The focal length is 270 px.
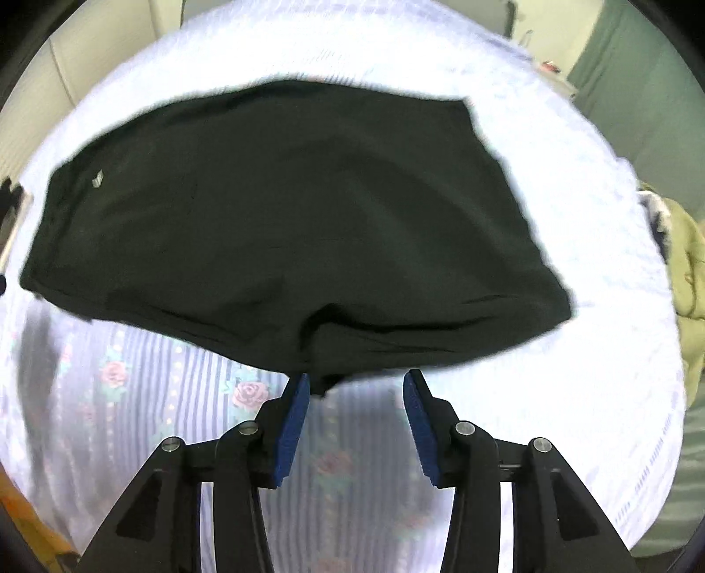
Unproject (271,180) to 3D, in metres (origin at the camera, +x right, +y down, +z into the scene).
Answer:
(-0.065, -0.093, 0.186)

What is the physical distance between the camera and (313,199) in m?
0.182

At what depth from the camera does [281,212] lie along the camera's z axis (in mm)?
176

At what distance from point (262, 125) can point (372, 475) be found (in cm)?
29.4

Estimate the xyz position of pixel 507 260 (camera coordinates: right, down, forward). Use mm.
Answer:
(114, -32, 182)

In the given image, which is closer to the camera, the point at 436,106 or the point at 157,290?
the point at 157,290

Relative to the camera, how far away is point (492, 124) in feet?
0.859

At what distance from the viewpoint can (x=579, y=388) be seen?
166 mm

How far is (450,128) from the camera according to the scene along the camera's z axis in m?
0.235

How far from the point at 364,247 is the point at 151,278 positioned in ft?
0.489

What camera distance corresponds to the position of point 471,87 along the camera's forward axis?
294mm

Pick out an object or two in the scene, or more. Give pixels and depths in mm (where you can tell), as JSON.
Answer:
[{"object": "pants", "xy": [282, 229], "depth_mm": 172}, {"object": "beige garment", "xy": [688, 265]}]

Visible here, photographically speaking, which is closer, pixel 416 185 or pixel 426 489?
pixel 426 489

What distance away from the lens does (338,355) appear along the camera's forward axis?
15.2 cm

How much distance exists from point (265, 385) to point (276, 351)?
0.022 metres

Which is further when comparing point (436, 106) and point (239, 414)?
point (436, 106)

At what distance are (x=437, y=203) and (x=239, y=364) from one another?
0.177 metres

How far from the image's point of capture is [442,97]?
0.878 feet
